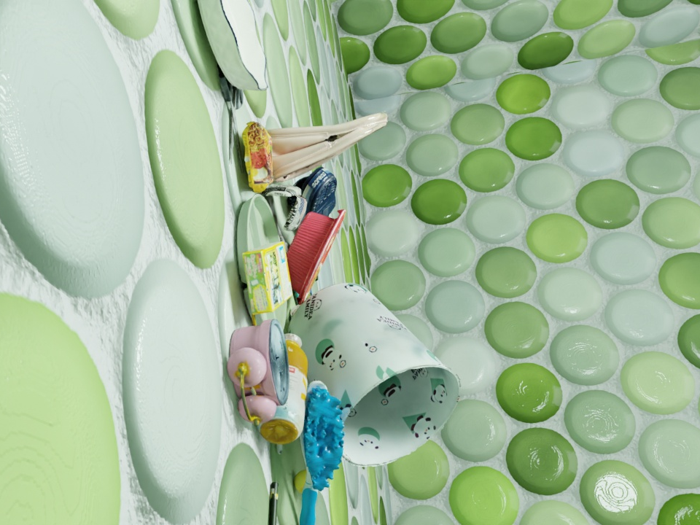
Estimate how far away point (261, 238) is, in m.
1.049
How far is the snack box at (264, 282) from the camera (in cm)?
97.1
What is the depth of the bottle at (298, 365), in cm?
101.5
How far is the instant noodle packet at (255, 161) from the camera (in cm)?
108.1
